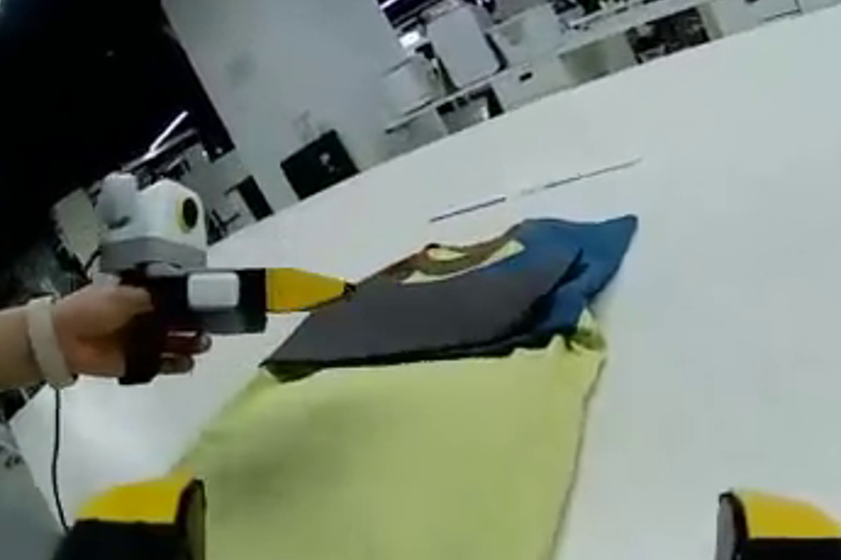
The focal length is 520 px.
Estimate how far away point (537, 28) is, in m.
2.336
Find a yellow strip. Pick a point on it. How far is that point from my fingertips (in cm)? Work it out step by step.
Where the fingertips would meet: at (495, 462), depth ≈ 12.8 cm
Yellow strip: at (296, 288), depth ≈ 31.0 cm
Forward = object depth − fingertip depth = 31.0 − 12.8 = 18.2 cm
Right of the fingertips ≈ -10.9 cm
Down from the fingertips ≈ -3.3 cm
Total distance = √(forward² + right² + down²) = √(18.2² + (-10.9)² + (-3.3)²) = 21.5 cm
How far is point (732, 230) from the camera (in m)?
0.313
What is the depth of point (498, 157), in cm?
83.3
